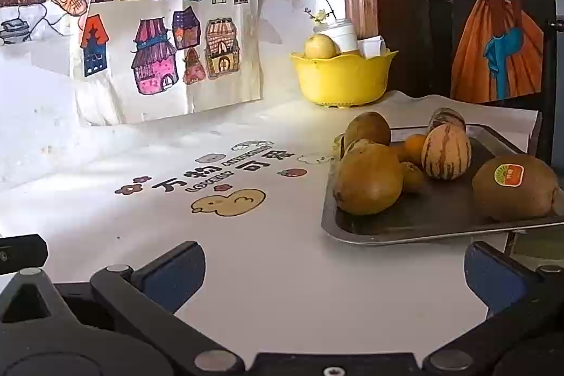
To grasp the striped melon at (x=448, y=144), what opening width is needed? Answer: 0.047 m
Between the metal tray and the striped melon at (x=448, y=144), which is further from where the shot was taken? Answer: The striped melon
Which sits in front relative to the camera, the yellow bowl or the large yellow-brown fruit at (x=516, y=186)? Answer: The large yellow-brown fruit
